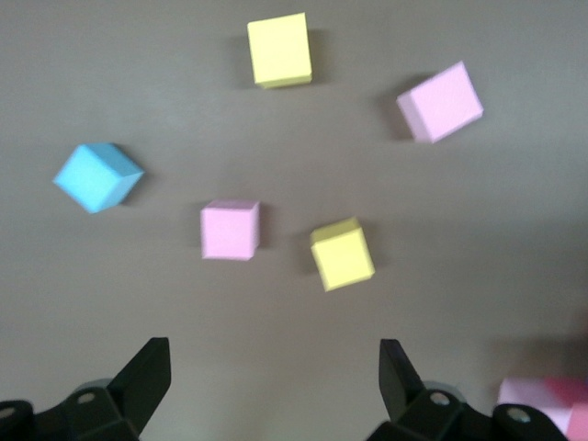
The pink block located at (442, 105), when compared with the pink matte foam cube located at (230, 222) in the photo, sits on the right.
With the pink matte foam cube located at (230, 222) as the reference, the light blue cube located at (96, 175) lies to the left in the picture.
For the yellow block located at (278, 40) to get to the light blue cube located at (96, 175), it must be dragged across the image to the left.
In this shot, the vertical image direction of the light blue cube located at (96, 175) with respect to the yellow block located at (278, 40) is down.
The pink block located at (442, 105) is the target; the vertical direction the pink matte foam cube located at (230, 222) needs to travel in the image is up.
